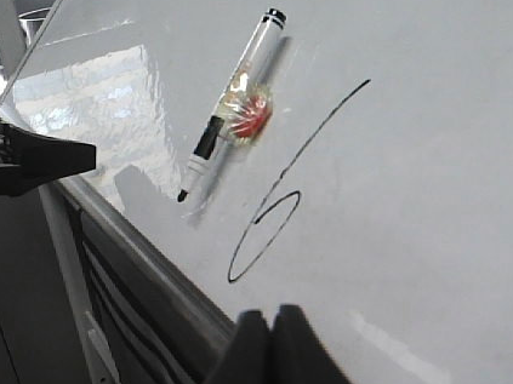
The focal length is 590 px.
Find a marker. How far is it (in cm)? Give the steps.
Position in the image: (244, 107)
Edge pixels: (218, 100), (263, 123)
Size in pixels = √((263 − 218)² + (123 − 100)²) = 51 px
Real size ≈ 3.4 cm
Distance = focal length × real size ÷ size in pixels = 590 × 3.4 ÷ 51 = 39.3 cm
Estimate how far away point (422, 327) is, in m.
0.255
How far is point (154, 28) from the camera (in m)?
0.596
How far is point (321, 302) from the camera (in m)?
0.298
